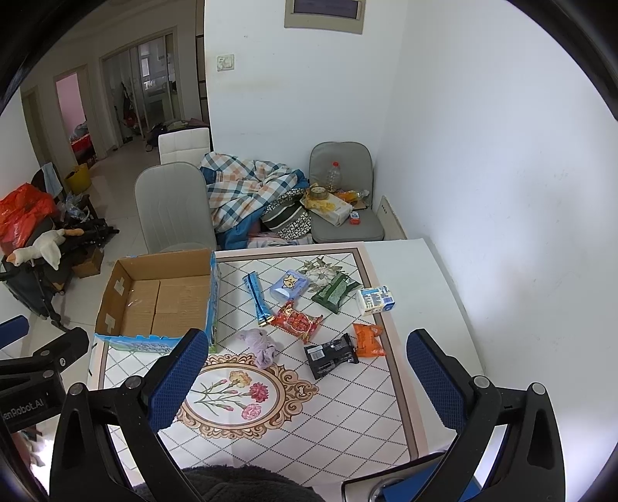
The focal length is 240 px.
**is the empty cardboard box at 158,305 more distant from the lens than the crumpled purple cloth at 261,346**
yes

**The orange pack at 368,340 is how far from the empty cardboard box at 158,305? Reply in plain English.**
It's about 592 millimetres.

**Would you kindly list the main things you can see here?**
Table, cardboard box, colorful packets, small carton, chairs, checkered cloth, plastic bottle, red bag, gripper arms

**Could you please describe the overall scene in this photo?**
A table with a patterned, floral cover stands in a white-walled room, with an open cardboard box and several packaged items on it. Chairs behind the table hold a checkered cloth and assorted belongings, and a hallway with doorways is visible at the upper left. Black gripper arms with blue pads reach in from the lower edges.

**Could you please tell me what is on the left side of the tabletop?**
An open cardboard box

